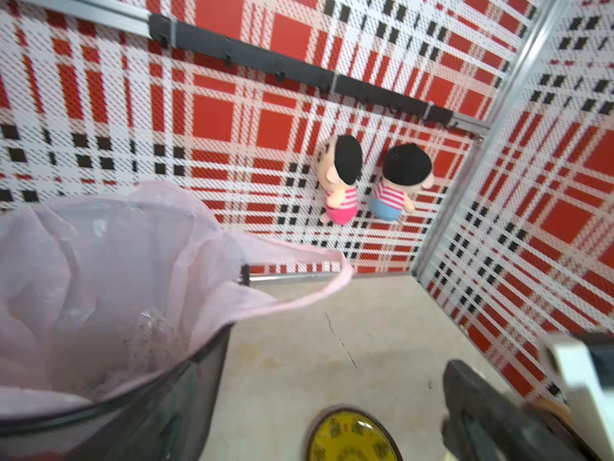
1. Depth estimate for the yellow plate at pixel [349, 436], please. Give it in cm.
Looks like 40.8cm.
2. Tell me the sideways offset of the yellow plate relative to the end effector. Give it in cm.
Roughly 4.8cm right.
